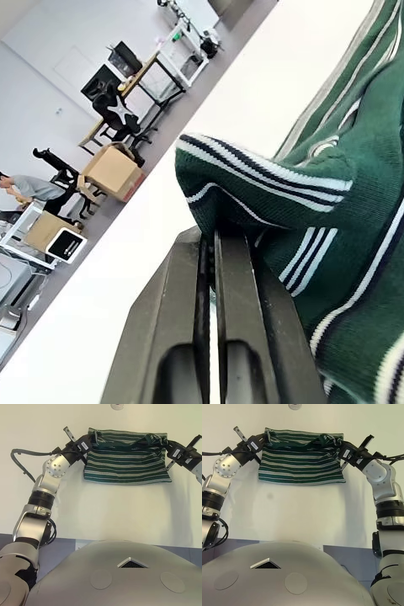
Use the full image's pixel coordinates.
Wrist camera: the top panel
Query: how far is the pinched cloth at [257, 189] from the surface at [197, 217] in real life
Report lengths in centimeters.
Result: 1.8 cm
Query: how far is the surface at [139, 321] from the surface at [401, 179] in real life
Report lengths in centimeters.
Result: 9.5 cm
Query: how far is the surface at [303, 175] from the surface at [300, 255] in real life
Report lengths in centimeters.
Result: 2.8 cm
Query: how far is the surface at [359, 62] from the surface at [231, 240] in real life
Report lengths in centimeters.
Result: 19.9 cm
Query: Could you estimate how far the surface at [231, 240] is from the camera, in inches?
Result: 2.6 in
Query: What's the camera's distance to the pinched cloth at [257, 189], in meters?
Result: 0.068 m
